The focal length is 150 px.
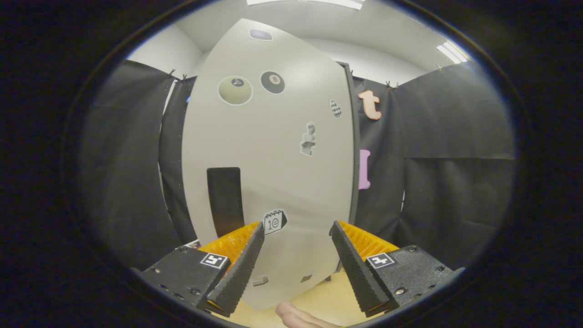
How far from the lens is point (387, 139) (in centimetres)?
101.0

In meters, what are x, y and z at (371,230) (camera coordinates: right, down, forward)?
(0.643, 0.589, 1.059)

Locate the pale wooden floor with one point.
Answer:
(328, 295)

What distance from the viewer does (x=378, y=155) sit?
1.01m

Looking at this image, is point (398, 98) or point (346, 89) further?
point (398, 98)

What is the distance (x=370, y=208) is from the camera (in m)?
1.04

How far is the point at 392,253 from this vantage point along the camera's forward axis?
0.07 meters

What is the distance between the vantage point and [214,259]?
6.7cm

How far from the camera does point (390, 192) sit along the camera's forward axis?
3.377ft

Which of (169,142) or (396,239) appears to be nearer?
(169,142)

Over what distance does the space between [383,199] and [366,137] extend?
57.9 centimetres

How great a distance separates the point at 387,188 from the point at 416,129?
2.011 ft

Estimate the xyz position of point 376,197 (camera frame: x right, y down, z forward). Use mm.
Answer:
(635, 243, 1033)

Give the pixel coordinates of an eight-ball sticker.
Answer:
(272, 83)

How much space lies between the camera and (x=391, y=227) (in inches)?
40.97

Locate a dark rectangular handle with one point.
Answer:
(223, 200)

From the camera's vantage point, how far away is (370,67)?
3.205 ft

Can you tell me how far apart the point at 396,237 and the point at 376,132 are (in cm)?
107.2

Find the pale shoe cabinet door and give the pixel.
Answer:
(268, 150)

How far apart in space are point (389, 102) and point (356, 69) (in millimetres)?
448

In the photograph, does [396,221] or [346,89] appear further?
[396,221]
